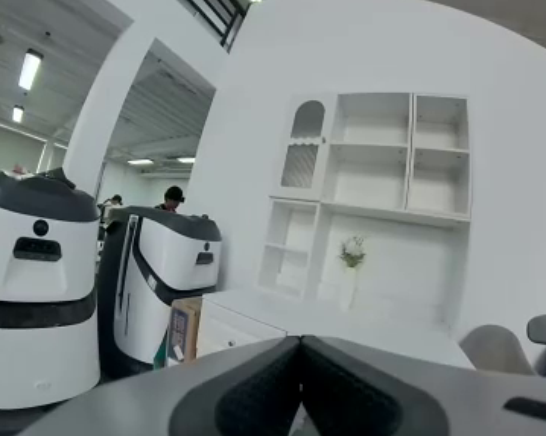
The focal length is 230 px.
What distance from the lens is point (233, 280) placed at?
159.0cm

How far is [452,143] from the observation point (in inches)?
41.51

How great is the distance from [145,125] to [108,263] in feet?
11.127

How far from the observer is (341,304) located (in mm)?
1070

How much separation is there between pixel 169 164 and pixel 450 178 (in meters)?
5.559

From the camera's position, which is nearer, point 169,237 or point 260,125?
point 169,237

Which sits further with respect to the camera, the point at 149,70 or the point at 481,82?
the point at 149,70

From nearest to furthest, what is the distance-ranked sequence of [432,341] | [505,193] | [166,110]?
[432,341] → [505,193] → [166,110]

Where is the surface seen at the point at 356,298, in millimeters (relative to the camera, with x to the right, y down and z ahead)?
(453, 443, 1159)

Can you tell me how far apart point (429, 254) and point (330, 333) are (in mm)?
732

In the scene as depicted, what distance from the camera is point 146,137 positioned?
4269mm

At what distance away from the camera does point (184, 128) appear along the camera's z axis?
3624 millimetres

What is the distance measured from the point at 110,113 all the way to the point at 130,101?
6.911ft

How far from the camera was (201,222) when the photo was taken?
131.1 cm

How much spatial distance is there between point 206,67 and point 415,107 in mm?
1911

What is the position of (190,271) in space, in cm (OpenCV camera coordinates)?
(-45.9, 29.2, 123.6)

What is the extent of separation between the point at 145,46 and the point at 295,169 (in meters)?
1.544

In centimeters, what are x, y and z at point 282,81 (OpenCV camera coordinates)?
(5.6, -110.7, 171.5)

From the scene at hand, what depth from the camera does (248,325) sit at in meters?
0.774

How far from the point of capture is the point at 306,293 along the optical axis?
110.8 centimetres

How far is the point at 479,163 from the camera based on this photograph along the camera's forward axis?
959mm

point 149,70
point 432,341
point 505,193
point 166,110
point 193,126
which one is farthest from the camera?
point 193,126
